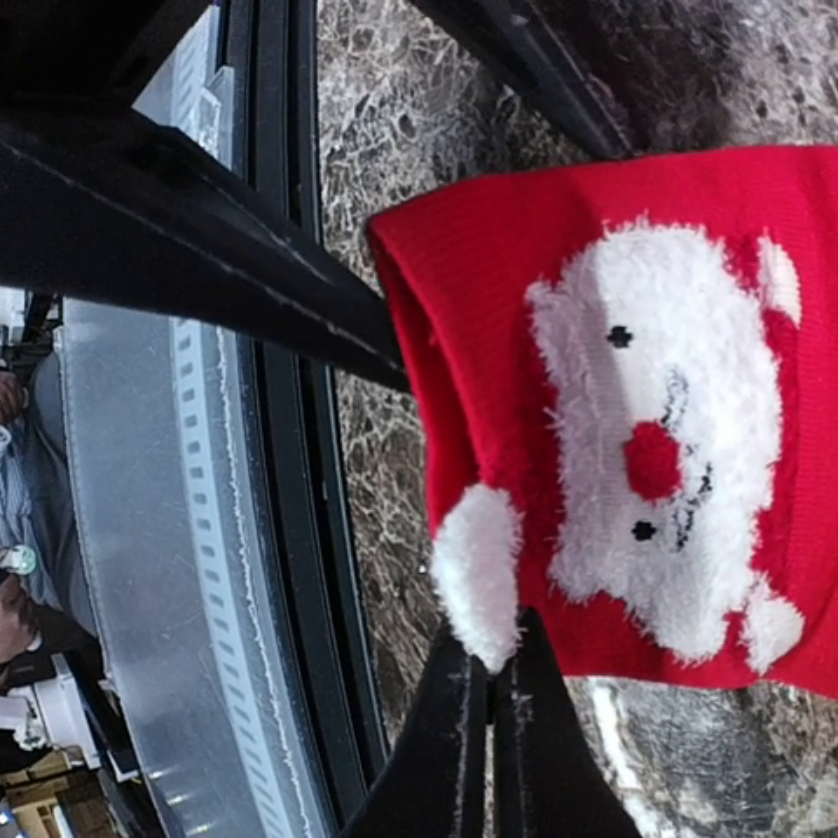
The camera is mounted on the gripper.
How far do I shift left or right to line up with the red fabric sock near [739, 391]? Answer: Right: 33 millimeters.
